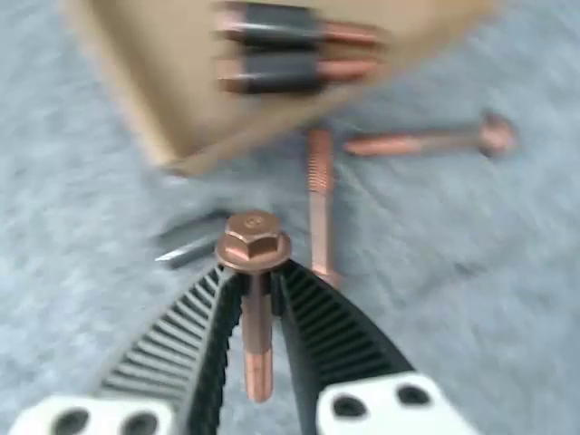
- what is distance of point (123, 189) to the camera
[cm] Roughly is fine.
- 21 centimetres
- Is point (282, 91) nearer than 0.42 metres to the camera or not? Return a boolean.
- True
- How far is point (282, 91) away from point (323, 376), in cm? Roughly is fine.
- 14 centimetres
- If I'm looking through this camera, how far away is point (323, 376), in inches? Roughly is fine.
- 3 inches
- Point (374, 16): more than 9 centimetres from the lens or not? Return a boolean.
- True
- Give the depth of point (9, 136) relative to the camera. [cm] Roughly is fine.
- 22 centimetres
